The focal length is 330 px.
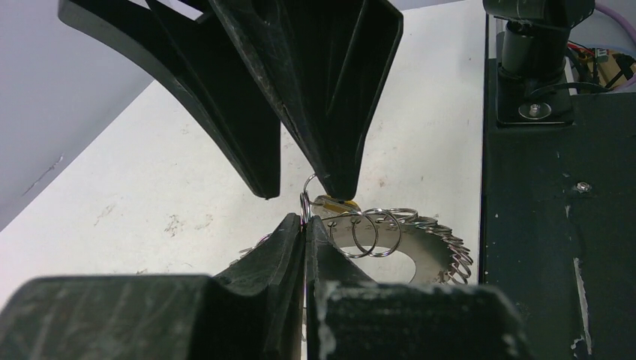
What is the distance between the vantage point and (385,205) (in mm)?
336

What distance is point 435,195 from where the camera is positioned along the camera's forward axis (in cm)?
32.5

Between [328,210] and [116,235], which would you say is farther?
[116,235]

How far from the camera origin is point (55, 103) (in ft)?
2.046

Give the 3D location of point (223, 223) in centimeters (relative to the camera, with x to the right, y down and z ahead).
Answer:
(-11.2, 4.7, 39.0)

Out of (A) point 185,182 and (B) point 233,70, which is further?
(A) point 185,182

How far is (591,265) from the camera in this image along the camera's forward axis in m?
0.241

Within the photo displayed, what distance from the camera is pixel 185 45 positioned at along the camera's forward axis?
0.136m

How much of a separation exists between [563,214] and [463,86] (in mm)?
213

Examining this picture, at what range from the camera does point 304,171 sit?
0.405m

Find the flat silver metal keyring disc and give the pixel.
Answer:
[439,251]

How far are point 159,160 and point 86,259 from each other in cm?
18.0

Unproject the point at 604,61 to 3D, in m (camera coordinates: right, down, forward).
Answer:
(0.340, -0.144, 0.379)

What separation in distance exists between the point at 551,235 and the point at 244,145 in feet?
0.853

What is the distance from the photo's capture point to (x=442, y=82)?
0.439 metres

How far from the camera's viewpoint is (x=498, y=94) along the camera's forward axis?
38.0 cm

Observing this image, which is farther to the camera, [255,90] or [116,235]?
[116,235]

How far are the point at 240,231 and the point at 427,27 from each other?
0.457 m
